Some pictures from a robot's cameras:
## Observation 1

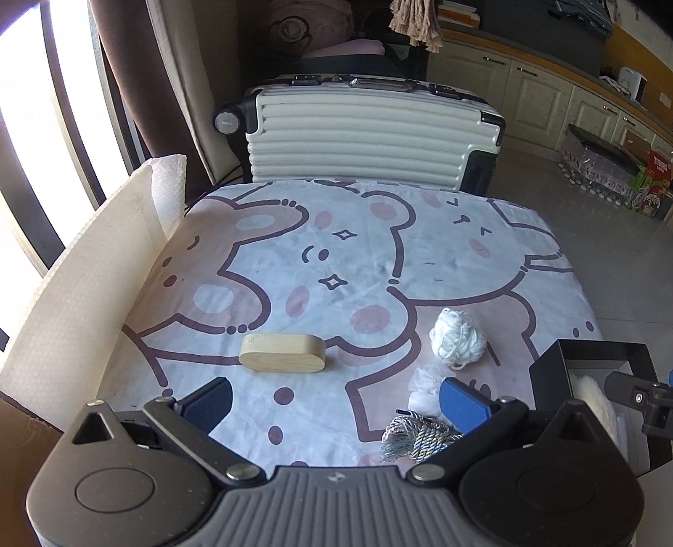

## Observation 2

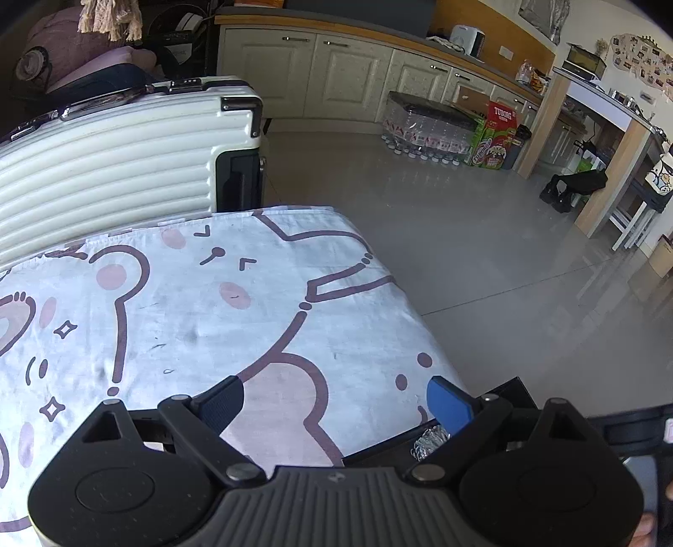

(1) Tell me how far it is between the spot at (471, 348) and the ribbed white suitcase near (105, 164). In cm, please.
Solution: 69.9 cm
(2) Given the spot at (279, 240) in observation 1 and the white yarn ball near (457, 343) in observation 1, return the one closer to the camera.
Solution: the white yarn ball near (457, 343) in observation 1
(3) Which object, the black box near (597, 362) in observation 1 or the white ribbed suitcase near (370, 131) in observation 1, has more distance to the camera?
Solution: the white ribbed suitcase
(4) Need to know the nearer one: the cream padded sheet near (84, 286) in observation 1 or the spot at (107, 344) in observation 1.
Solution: the cream padded sheet near (84, 286) in observation 1
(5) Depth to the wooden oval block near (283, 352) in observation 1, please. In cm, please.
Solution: 30.6 cm
